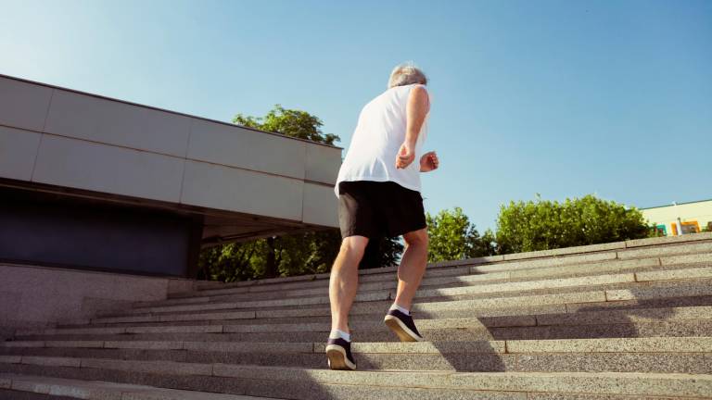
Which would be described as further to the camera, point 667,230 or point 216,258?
point 667,230

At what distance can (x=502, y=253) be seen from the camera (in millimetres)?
33000

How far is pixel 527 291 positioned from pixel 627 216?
30982 mm

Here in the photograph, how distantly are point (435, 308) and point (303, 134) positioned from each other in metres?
19.8

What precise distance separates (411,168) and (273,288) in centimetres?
595

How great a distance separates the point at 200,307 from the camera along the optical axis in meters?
7.59

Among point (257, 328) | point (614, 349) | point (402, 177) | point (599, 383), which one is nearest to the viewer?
point (599, 383)

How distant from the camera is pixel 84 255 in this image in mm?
10008

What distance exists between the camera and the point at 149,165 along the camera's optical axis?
418 inches

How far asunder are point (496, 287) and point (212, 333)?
2.93 m

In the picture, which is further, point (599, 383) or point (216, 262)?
point (216, 262)

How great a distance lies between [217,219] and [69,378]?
725 cm

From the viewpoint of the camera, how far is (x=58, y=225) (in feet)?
32.9

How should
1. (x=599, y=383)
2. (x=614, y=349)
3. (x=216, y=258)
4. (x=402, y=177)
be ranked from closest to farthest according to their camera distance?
(x=599, y=383)
(x=614, y=349)
(x=402, y=177)
(x=216, y=258)

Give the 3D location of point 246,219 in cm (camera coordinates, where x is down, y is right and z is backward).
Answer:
(47, -257, -1185)

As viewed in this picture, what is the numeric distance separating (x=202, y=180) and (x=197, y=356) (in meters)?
7.15

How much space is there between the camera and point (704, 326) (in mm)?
2666

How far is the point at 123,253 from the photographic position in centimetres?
1038

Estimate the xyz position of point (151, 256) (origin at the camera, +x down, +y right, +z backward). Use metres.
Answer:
(1.20, -4.29, -10.63)

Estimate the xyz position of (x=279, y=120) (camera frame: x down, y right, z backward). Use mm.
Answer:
(-3739, -3608, -23875)

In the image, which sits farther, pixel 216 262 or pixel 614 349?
pixel 216 262

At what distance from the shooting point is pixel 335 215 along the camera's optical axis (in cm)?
1227

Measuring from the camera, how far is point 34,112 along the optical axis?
991 centimetres
